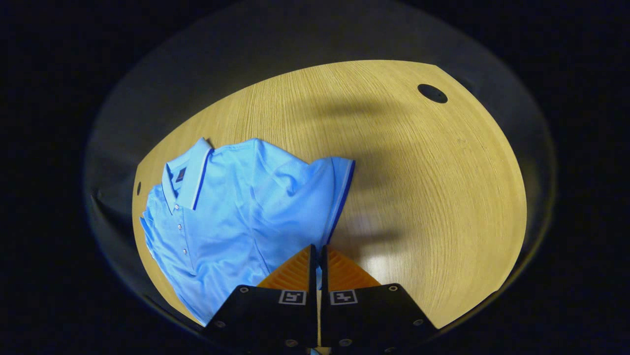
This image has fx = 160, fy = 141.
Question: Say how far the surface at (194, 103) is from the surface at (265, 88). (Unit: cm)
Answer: 17.7

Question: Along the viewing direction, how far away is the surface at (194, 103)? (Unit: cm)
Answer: 23.0

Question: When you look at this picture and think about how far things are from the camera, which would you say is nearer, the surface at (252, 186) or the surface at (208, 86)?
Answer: surface at (252, 186)

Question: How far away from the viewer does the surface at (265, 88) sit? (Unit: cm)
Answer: 23.5

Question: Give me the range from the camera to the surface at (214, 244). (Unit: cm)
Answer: 15.5

